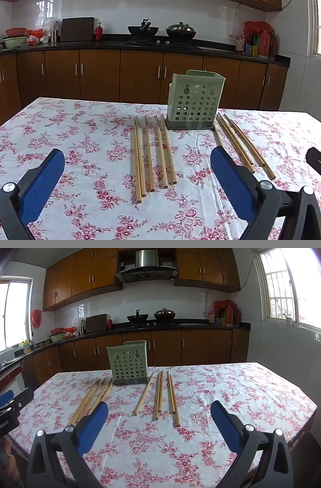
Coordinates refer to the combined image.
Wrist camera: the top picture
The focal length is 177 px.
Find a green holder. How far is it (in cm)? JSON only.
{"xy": [195, 98], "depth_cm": 40.2}
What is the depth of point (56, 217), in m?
0.176
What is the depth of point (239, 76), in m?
1.535
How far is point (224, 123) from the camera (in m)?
0.465
